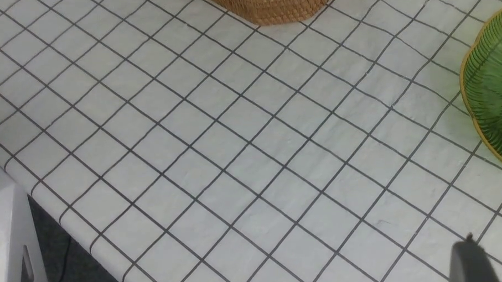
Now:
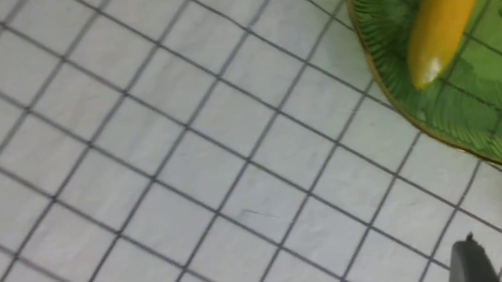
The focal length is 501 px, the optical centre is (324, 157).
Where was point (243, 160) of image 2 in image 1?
[382, 188]
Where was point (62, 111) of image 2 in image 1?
[269, 146]
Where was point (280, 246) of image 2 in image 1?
[405, 249]
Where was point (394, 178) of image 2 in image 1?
[495, 214]
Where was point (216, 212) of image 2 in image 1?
[361, 219]
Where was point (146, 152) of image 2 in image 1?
[319, 175]
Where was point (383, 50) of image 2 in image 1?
[487, 124]
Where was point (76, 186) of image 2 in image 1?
[273, 190]
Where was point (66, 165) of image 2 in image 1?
[267, 178]
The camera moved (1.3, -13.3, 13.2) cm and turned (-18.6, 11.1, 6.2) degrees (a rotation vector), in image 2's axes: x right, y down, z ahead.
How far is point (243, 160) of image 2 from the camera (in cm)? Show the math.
In image 1: (382, 188)
Lens distortion: small
Without the rotation = (382, 188) rotated by (18.6, -11.1, -6.2) degrees = (278, 21)
Shift in y = 21 - 160 = -139 px
Pixels from centre = 21 - 157 = -136 px
Depth = (focal length · move down - pixels from centre · move ahead) / shift = (501 · (-13.3) - (-136) · 13.2) / (-139) = (-6663.3 - (-1795.2)) / (-139) = -4868.1 / (-139) = 35.0 cm
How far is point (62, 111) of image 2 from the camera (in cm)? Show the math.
In image 1: (269, 146)
Lens distortion: small
Without the rotation = (269, 146) rotated by (18.6, -11.1, -6.2) degrees = (149, -16)
Shift in y = -16 - 111 = -127 px
Pixels from centre = -16 - 157 = -173 px
Depth = (focal length · move down - pixels from centre · move ahead) / shift = (501 · (-13.3) - (-173) · 13.2) / (-127) = (-6663.3 - (-2283.6)) / (-127) = -4379.7 / (-127) = 34.5 cm
